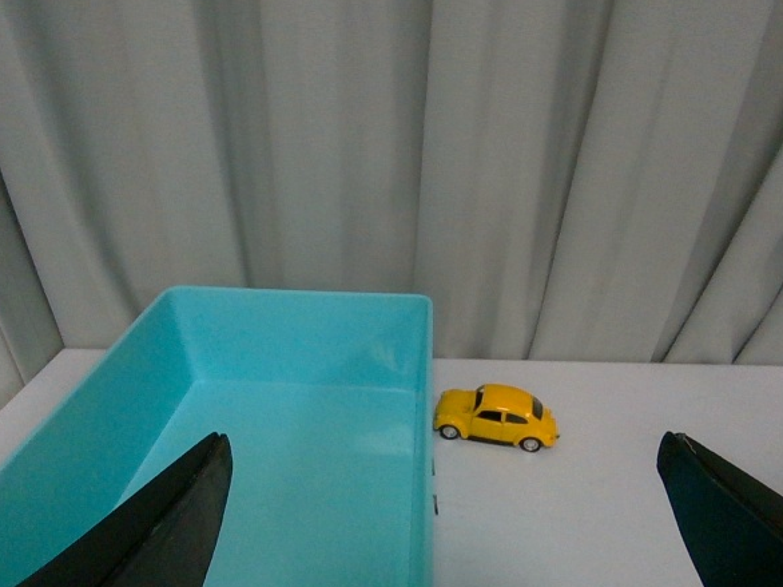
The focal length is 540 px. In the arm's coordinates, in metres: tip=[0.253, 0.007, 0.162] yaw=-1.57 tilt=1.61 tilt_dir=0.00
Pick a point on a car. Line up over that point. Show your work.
Car: pixel (499, 413)
Where the gripper would land: below the picture
Offset right in the picture ≈ 0.088 m
Offset up in the picture ≈ 0.278 m
Picture right, in the arm's axes = (cos(yaw), sin(yaw)) = (cos(-1.57), sin(-1.57)) = (0.001, -1.000)
Picture up, in the arm's axes = (-sin(yaw), cos(yaw)) = (1.000, 0.001)
Move = offset right × picture right + offset up × picture up = 0.088 × (0.001, -1.000) + 0.278 × (1.000, 0.001) = (0.278, -0.088) m
New position = tip + move = (0.253, 0.007) + (0.278, -0.088) = (0.531, -0.081) m
Length of the move = √(0.278² + (-0.088)²) = 0.292 m
Already lined up (within 0.02 m)? 0.292 ≥ 0.02, so no
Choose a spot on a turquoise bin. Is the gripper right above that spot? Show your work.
Turquoise bin: pixel (314, 380)
Where the gripper would land: below the picture
Offset right in the picture ≈ -0.075 m
Offset up in the picture ≈ 0.356 m
Picture right, in the arm's axes = (cos(yaw), sin(yaw)) = (cos(-1.57), sin(-1.57)) = (0.001, -1.000)
Picture up, in the arm's axes = (-sin(yaw), cos(yaw)) = (1.000, 0.001)
Move = offset right × picture right + offset up × picture up = -0.075 × (0.001, -1.000) + 0.356 × (1.000, 0.001) = (0.356, 0.075) m
New position = tip + move = (0.253, 0.007) + (0.356, 0.075) = (0.609, 0.082) m
Length of the move = √(0.356² + 0.075²) = 0.364 m
Lined up (within 0.02 m)? 0.364 ≥ 0.02, so no
